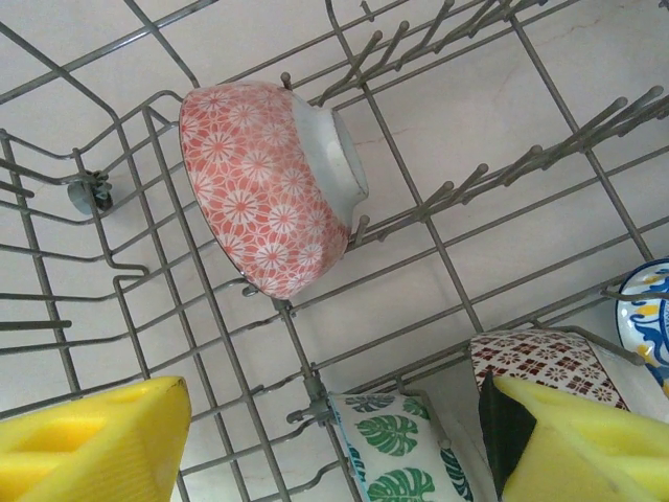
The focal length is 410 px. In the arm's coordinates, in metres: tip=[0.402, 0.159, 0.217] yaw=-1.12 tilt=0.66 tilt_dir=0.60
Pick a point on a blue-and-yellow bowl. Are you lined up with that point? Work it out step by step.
Blue-and-yellow bowl: pixel (648, 309)
Going straight down, the gripper lands at: (370, 351)
Offset right in the image ≈ 0.157 m
Offset up in the image ≈ 0.025 m
Image right, in the arm's axes = (cos(yaw), sin(yaw)) = (cos(-1.12), sin(-1.12)) = (0.436, -0.900)
Image up, in the arm's axes = (-sin(yaw), cos(yaw)) = (0.900, 0.436)
Move = offset right · image right + offset up · image up = 0.157 · (0.436, -0.900) + 0.025 · (0.900, 0.436) = (0.091, -0.130) m
Target = tip + move = (0.402, 0.159) + (0.091, -0.130) = (0.493, 0.029) m
Distance to move = √(0.091² + (-0.130)²) = 0.159 m
Lined up (within 0.02 m)? 0.159 ≥ 0.02, so no
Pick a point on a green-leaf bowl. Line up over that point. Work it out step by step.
Green-leaf bowl: pixel (397, 450)
Going straight down, the gripper lands at: (370, 351)
Offset right in the image ≈ 0.014 m
Offset up in the image ≈ -0.035 m
Image right, in the arm's axes = (cos(yaw), sin(yaw)) = (cos(-1.12), sin(-1.12)) = (0.436, -0.900)
Image up, in the arm's axes = (-sin(yaw), cos(yaw)) = (0.900, 0.436)
Move = offset right · image right + offset up · image up = 0.014 · (0.436, -0.900) + (-0.035) · (0.900, 0.436) = (-0.025, -0.028) m
Target = tip + move = (0.402, 0.159) + (-0.025, -0.028) = (0.377, 0.131) m
Distance to move = √((-0.025)² + (-0.028)²) = 0.038 m
Already lined up (within 0.02 m)? 0.038 ≥ 0.02, so no
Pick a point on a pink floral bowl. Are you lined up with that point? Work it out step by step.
Pink floral bowl: pixel (267, 183)
Going straight down, the gripper lands at: (370, 351)
Offset right in the image ≈ -0.036 m
Offset up in the image ≈ 0.073 m
Image right, in the arm's axes = (cos(yaw), sin(yaw)) = (cos(-1.12), sin(-1.12)) = (0.436, -0.900)
Image up, in the arm's axes = (-sin(yaw), cos(yaw)) = (0.900, 0.436)
Move = offset right · image right + offset up · image up = -0.036 · (0.436, -0.900) + 0.073 · (0.900, 0.436) = (0.050, 0.064) m
Target = tip + move = (0.402, 0.159) + (0.050, 0.064) = (0.452, 0.223) m
Distance to move = √(0.050² + 0.064²) = 0.081 m
Lined up (within 0.02 m)? 0.081 ≥ 0.02, so no
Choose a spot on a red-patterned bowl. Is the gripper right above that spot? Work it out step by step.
Red-patterned bowl: pixel (544, 361)
Going straight down, the gripper lands at: (370, 351)
Offset right in the image ≈ 0.076 m
Offset up in the image ≈ 0.002 m
Image right, in the arm's axes = (cos(yaw), sin(yaw)) = (cos(-1.12), sin(-1.12)) = (0.436, -0.900)
Image up, in the arm's axes = (-sin(yaw), cos(yaw)) = (0.900, 0.436)
Move = offset right · image right + offset up · image up = 0.076 · (0.436, -0.900) + 0.002 · (0.900, 0.436) = (0.035, -0.068) m
Target = tip + move = (0.402, 0.159) + (0.035, -0.068) = (0.437, 0.091) m
Distance to move = √(0.035² + (-0.068)²) = 0.076 m
Lined up (within 0.02 m)? 0.076 ≥ 0.02, so no
